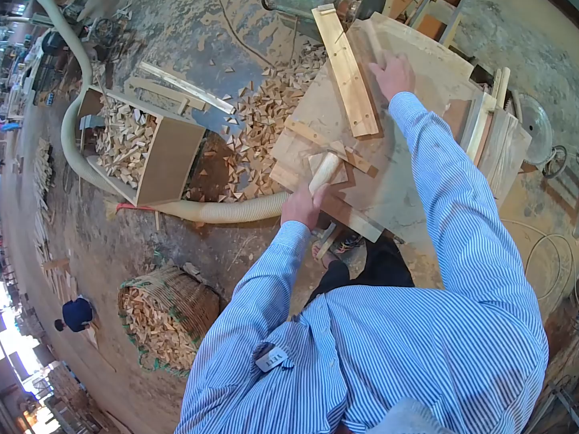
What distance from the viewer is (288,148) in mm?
623

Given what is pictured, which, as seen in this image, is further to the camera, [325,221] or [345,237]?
[325,221]

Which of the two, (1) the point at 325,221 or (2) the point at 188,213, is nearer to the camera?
(1) the point at 325,221

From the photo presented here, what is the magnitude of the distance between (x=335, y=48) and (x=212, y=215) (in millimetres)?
1322

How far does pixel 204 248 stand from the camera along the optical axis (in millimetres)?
1741

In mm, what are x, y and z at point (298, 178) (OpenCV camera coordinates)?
(22, -101, 650)

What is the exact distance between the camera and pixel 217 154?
1615mm

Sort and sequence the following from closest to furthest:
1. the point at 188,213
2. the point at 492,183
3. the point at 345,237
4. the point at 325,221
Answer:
the point at 492,183
the point at 345,237
the point at 325,221
the point at 188,213

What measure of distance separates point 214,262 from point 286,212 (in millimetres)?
1305

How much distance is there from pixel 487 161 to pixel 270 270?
523mm

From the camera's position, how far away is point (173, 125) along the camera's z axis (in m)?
1.216

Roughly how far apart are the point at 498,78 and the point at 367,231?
982 millimetres

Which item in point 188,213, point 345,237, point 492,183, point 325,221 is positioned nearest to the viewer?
point 492,183

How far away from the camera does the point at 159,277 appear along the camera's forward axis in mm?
1431

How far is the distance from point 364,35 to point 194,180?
151.0 centimetres

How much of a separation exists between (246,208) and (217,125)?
0.621 metres

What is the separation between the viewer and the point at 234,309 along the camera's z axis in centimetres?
40.6

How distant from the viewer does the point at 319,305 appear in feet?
1.498

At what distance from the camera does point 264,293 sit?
0.439 metres

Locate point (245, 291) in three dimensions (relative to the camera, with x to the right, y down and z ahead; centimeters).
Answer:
(-8.3, 13.8, 43.8)

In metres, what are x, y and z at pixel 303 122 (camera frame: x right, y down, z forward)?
(0.033, -0.242, 0.599)

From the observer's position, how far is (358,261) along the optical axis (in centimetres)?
148.5

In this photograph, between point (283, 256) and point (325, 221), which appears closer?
point (283, 256)
